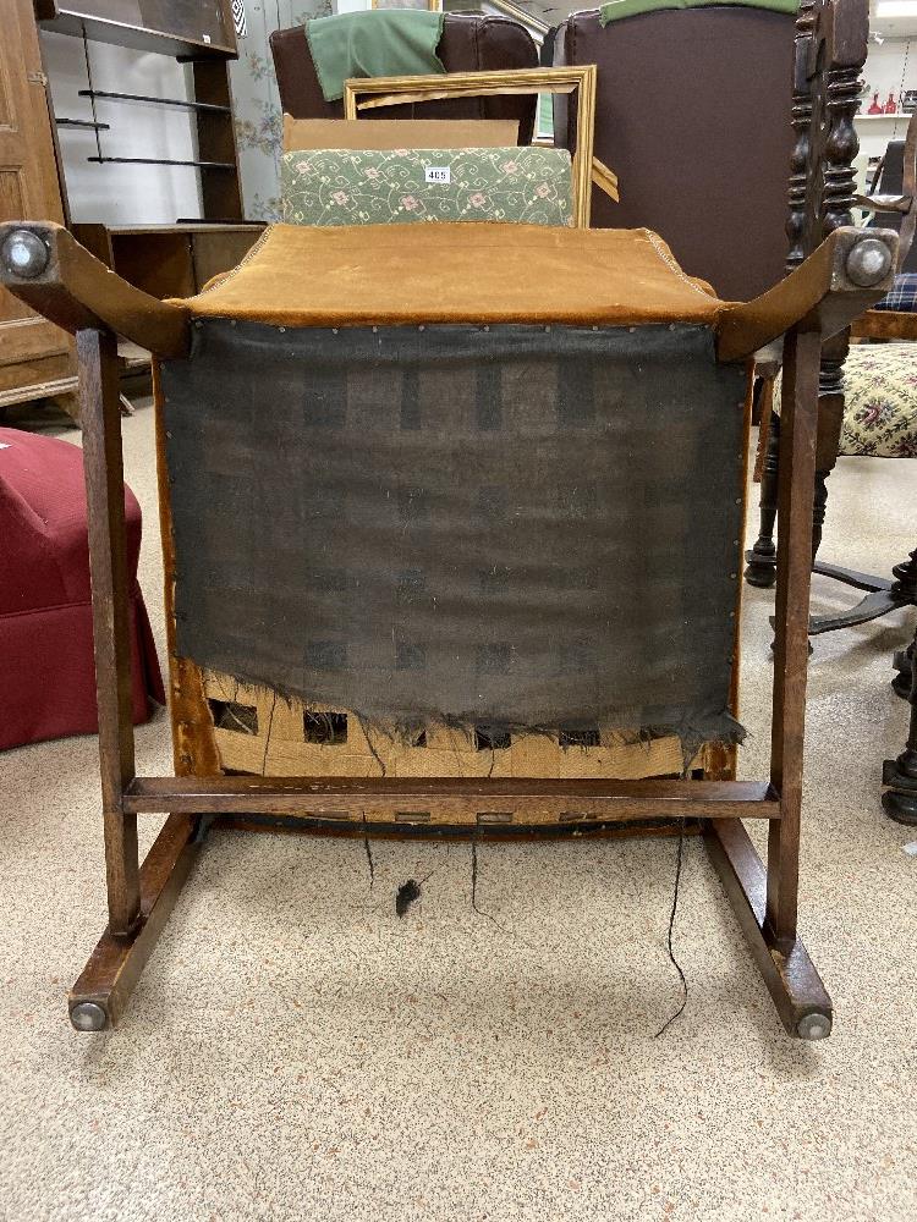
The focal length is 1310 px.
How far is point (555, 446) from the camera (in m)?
1.192
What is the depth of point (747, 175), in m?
2.413
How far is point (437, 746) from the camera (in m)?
1.291
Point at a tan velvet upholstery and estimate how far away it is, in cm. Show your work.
Position in the image: (456, 279)
Opposite edges: (188, 301), (720, 304)
Size in the image = √((720 − 188)² + (304 − 301)²) = 532 px
True size ≈ 49.9 cm
Distance = focal length × true size ÷ size in the image = 1310 × 49.9 ÷ 532 = 122.9 cm
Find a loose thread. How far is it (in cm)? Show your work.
Position in the image: (671, 930)
Opposite edges: (666, 1030), (681, 818)
Size in the image = √((681 − 666)² + (1030 − 818)²) = 213 px
True size ≈ 19.2 cm
Distance = focal length × true size ÷ size in the image = 1310 × 19.2 ÷ 213 = 118.1 cm
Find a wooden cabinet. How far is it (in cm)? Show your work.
Position in the image: (170, 252)
Opposite edges: (77, 240), (246, 252)
Size in the image = √((246 − 77)² + (252 − 240)²) = 169 px
True size ≈ 40.1 cm
Distance = focal length × true size ÷ size in the image = 1310 × 40.1 ÷ 169 = 310.8 cm
